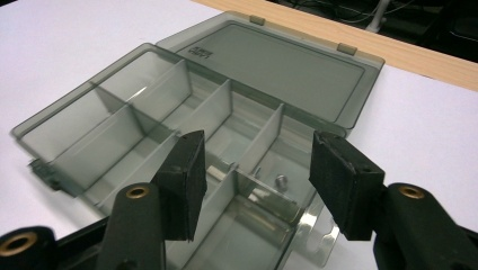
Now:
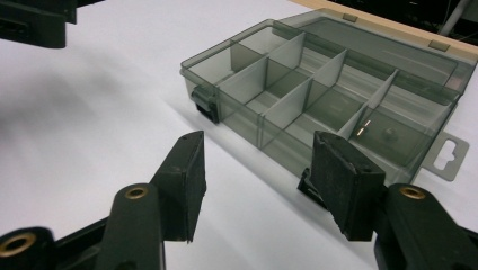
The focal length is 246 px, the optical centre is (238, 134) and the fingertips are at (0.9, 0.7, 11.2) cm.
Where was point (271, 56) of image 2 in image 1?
[135, 102]
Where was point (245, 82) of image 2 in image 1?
[103, 142]
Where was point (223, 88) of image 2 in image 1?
[63, 162]
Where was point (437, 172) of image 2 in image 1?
[310, 255]
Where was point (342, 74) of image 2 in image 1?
[236, 102]
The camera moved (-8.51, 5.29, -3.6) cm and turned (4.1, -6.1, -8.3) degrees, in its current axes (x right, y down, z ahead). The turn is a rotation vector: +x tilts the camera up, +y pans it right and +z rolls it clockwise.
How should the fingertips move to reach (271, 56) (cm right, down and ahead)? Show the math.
In image 1: (135, 102)
Lens distortion: small
Without the rotation = (135, 102) rotated by (-4.1, 6.1, 8.3) degrees = (169, 109)
Shift in x = 169 - 271 = -102 px
Pixels from centre = 169 - 238 = -69 px
Depth = (focal length * move right - pixels from centre * move ahead) / shift = (246 * (-8.51) - (-69) * (-3.6)) / (-102) = (-2093.46 - 248.4) / (-102) = -2341.86 / (-102) = 23.0 cm
Right of the camera = (x - centre x) * depth / focal length = (271 - 238) * 23.0 / 246 = 3.1 cm
Down from the camera = (y - centre y) * depth / focal length = (56 - 134) * 23.0 / 246 = -7.3 cm
Offset = (right, down, depth) - fingertips = (3.1, -7.3, 23.0) - (0.9, 0.7, 11.2) = (2.2, -8.0, 11.8) cm
Between the fingers? no
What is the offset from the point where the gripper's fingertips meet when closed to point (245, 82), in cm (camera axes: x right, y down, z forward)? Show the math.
In image 1: (103, 142)
Lens distortion: small
Without the rotation = (103, 142) rotated by (-4.1, 6.1, 8.3) degrees = (134, 142)
Shift in x = 134 - 245 = -111 px
Pixels from centre = 134 - 238 = -104 px
Depth = (focal length * move right - pixels from centre * move ahead) / shift = (246 * (-8.51) - (-104) * (-3.6)) / (-111) = (-2093.46 - 374.4) / (-111) = -2467.86 / (-111) = 22.2 cm
Right of the camera = (x - centre x) * depth / focal length = (245 - 238) * 22.2 / 246 = 0.6 cm
Down from the camera = (y - centre y) * depth / focal length = (82 - 134) * 22.2 / 246 = -4.7 cm
Offset = (right, down, depth) - fingertips = (0.6, -4.7, 22.2) - (0.9, 0.7, 11.2) = (-0.3, -5.4, 11.0) cm
Between the fingers? no
